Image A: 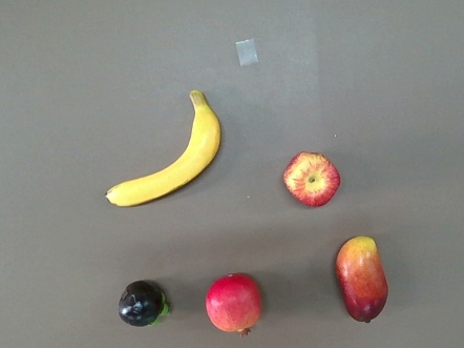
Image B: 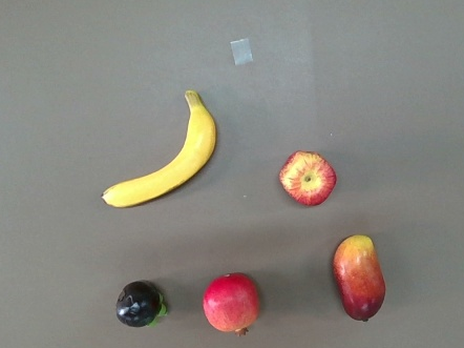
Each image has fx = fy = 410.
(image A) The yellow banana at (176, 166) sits 534 millimeters from the camera.
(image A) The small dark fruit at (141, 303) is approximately 71 millimeters in width.
